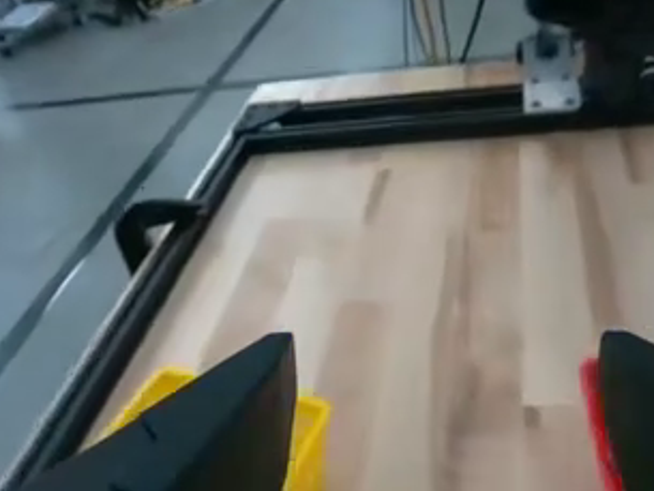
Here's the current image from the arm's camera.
**Question:** Pixel (382,174) or pixel (395,50), farther from camera?
**Answer:** pixel (395,50)

**Question:** I need to know which of pixel (9,414) and pixel (389,367) is farther from the camera.
**Answer:** pixel (9,414)

**Question:** Please estimate how far pixel (28,489) lies from pixel (103,341). (in cm)
**Answer:** 44.9

**Question:** What is the depth value of pixel (387,333), in cm?
**Answer:** 46.6

**Question:** Which sits further from the lens, pixel (103,341) or pixel (28,489)?
**Answer:** pixel (103,341)

**Question:** how far is pixel (387,333) from pixel (395,50) in real life
(in cm)
**Answer:** 272.9

**Question:** Report the point-to-point distance between pixel (389,367) and pixel (9,414). (in cm)
**Answer:** 157.5

